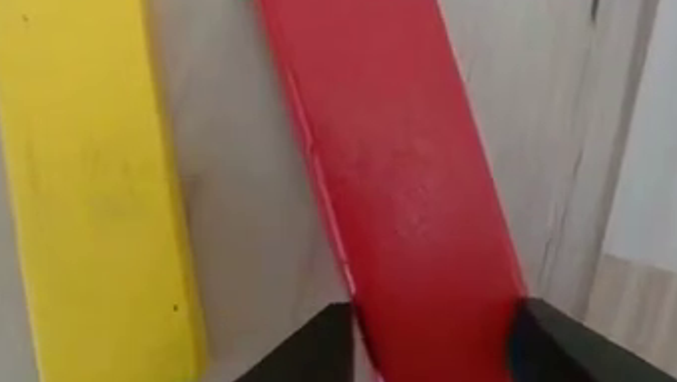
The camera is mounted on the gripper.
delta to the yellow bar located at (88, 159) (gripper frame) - Left 50 millimetres, then up 32 millimetres, then back 9 millimetres.
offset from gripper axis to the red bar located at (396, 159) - Left 7 millimetres, then up 31 millimetres.
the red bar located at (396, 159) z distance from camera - 95 millimetres.
